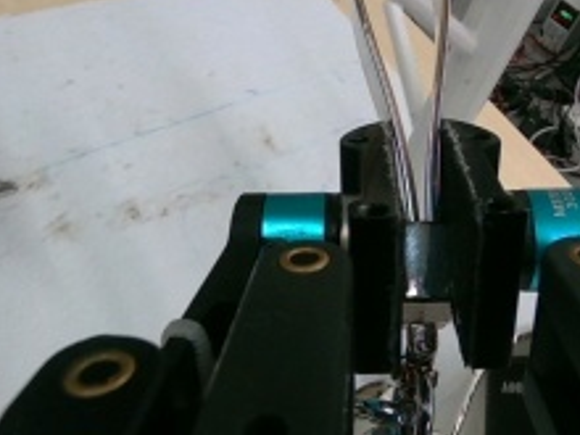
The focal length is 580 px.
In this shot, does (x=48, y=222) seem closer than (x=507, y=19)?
No

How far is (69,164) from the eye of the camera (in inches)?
14.17

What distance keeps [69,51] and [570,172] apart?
1.206 m

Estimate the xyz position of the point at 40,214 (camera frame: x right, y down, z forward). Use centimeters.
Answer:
(-13.6, -0.2, 33.9)

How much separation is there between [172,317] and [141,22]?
23.7 cm

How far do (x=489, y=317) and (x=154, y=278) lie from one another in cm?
25.8

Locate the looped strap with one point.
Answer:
(396, 17)

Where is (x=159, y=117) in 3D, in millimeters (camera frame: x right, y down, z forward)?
(-84, -66, 390)

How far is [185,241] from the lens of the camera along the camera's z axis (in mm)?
341

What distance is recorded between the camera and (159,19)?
44.2 cm

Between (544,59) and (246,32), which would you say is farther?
(544,59)

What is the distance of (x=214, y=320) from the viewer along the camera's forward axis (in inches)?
3.20

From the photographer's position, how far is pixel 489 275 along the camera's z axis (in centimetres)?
8.8

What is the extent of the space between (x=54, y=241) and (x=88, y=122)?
0.285 feet

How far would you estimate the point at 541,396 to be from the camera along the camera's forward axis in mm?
76

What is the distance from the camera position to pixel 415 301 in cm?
10.6

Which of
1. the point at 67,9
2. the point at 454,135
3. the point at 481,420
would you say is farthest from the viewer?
the point at 67,9

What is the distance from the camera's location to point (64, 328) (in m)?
0.305
